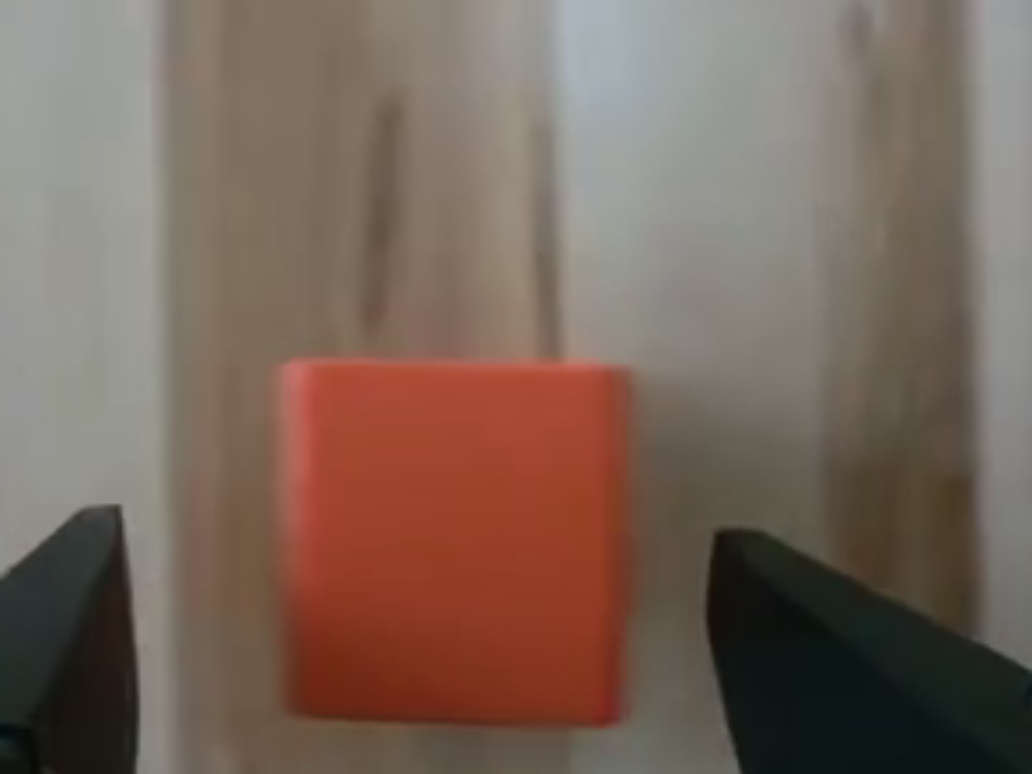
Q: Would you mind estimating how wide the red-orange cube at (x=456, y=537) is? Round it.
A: About 3 cm.
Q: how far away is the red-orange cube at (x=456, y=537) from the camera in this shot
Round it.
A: The camera is 9 cm from the red-orange cube at (x=456, y=537).
